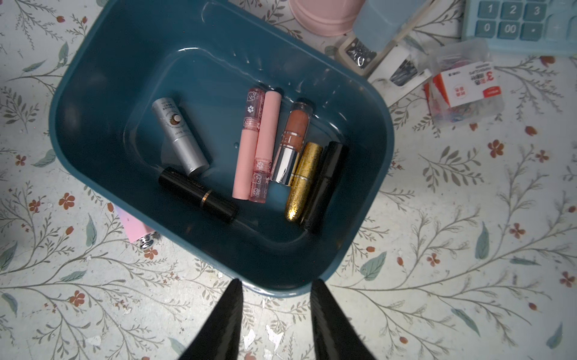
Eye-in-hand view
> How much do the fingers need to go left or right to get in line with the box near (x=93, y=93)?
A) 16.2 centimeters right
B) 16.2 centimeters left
B
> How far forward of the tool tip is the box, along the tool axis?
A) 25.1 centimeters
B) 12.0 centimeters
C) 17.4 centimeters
B
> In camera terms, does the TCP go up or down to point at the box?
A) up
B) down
A
